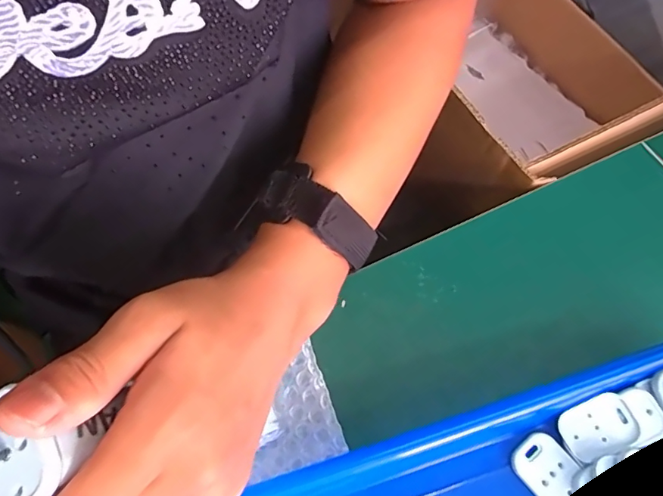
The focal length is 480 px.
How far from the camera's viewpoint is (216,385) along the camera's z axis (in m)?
0.180

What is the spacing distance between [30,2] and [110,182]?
131 mm

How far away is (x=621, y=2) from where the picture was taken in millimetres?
693

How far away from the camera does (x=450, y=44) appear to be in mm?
274

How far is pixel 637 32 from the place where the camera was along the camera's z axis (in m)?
0.689

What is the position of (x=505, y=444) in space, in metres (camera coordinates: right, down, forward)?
(0.101, 0.115, 0.278)

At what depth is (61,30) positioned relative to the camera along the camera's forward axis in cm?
15.3

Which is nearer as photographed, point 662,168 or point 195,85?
point 195,85

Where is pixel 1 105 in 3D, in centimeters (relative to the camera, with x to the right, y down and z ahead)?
(-12.3, -5.3, 17.8)

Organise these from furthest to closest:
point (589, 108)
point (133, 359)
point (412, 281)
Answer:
point (589, 108) → point (412, 281) → point (133, 359)

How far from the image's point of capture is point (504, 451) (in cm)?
27.7

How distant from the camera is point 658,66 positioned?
0.676m

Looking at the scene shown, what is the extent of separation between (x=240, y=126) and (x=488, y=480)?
246 millimetres

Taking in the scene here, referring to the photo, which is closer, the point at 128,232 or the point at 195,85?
the point at 195,85

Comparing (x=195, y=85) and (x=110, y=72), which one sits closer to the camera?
(x=110, y=72)

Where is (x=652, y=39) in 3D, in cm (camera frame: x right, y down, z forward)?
(45.6, -29.6, 67.8)

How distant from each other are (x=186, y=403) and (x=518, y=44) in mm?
824

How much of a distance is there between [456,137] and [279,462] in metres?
0.291

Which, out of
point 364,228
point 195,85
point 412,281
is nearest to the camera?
point 195,85

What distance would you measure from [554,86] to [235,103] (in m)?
0.670

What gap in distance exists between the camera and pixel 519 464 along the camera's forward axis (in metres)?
0.273

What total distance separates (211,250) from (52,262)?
96 mm

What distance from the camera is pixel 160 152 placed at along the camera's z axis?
0.851 feet
